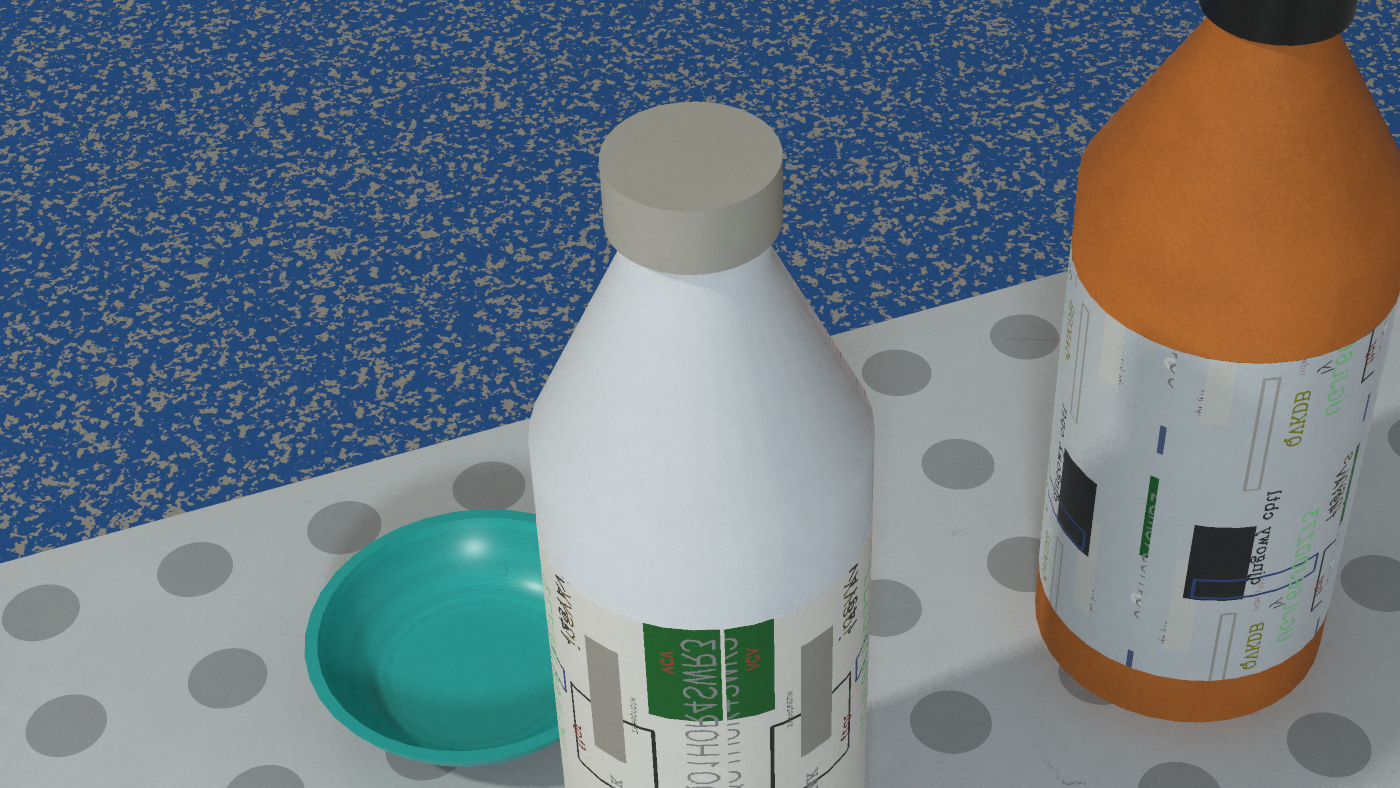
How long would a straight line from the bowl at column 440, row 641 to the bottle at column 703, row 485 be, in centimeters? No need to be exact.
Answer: 19
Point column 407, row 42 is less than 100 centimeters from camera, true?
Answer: no
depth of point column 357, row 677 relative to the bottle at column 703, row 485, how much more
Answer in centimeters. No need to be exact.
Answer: 16
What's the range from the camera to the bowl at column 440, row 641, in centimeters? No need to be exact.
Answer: 56
